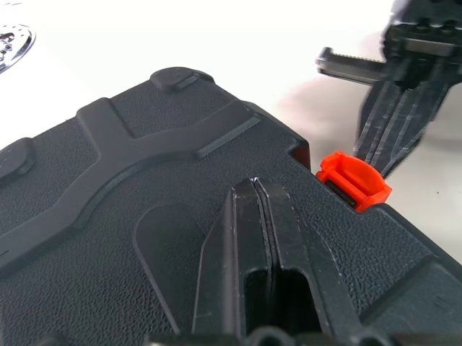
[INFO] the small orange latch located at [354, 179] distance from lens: 4 in
